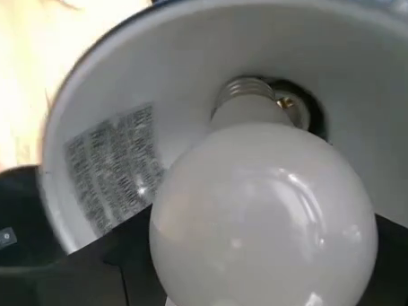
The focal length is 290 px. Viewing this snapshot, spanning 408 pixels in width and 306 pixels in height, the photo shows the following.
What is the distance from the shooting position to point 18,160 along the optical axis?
0.337 metres

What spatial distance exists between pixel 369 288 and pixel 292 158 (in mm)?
38

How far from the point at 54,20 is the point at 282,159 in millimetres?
466

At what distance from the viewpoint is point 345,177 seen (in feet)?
0.218

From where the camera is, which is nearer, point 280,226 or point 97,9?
point 280,226

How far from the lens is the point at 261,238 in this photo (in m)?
0.062

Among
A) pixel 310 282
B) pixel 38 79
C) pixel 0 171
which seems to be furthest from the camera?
pixel 38 79

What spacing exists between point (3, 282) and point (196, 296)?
0.039 m

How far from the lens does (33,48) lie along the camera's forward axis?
0.391 m

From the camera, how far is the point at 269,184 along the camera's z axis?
0.064 metres

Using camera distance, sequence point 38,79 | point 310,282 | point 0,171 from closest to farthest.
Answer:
point 310,282 < point 0,171 < point 38,79

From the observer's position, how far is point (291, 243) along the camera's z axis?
61 millimetres

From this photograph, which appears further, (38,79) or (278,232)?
(38,79)

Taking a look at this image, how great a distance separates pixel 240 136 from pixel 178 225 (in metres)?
0.026

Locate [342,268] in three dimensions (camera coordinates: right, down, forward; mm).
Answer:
(30, 25, 61)

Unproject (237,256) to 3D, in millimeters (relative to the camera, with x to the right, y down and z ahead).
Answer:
(7, 22, 62)

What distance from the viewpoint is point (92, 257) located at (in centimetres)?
6.3

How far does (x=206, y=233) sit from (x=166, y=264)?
0.043 feet

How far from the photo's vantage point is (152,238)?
71mm

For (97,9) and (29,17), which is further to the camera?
(97,9)

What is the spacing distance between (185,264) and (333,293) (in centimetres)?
3.3

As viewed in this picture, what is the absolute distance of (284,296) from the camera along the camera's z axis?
0.199ft

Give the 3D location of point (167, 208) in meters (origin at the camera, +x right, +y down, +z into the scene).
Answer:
(-0.009, 0.013, 0.070)
